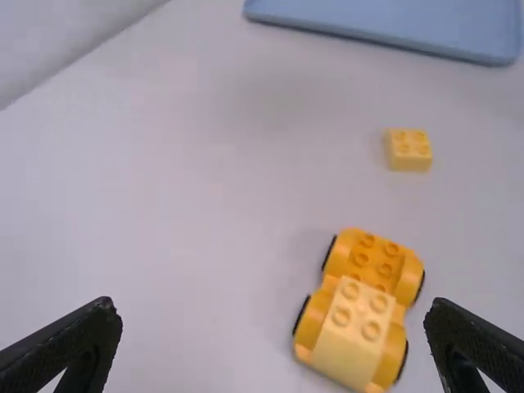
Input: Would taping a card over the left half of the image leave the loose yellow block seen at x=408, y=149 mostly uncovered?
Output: yes
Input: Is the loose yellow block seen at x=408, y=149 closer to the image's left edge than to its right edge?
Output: no
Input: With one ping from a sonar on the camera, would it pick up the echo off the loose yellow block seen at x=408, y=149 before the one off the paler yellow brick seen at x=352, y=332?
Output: no
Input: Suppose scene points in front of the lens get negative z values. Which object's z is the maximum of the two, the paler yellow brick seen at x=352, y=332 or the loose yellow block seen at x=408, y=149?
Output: the paler yellow brick
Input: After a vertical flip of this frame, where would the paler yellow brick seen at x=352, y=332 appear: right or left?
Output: right
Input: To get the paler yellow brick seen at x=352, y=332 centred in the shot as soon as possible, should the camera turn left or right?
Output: right
